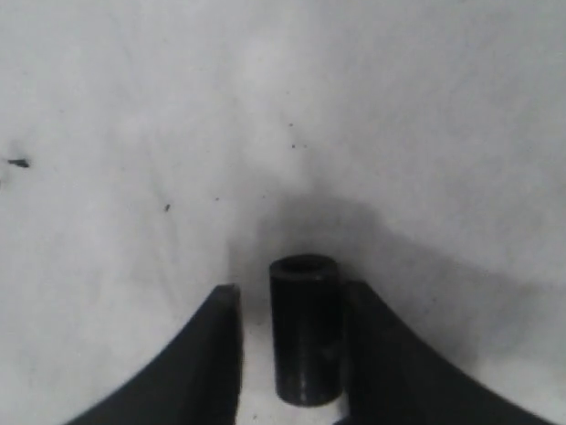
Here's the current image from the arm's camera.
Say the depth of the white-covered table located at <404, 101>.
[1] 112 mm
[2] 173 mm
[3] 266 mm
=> [1]
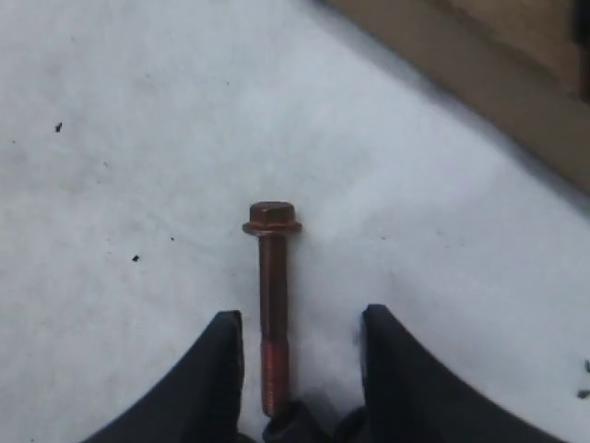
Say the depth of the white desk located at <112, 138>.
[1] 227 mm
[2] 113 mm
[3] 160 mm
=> [3]
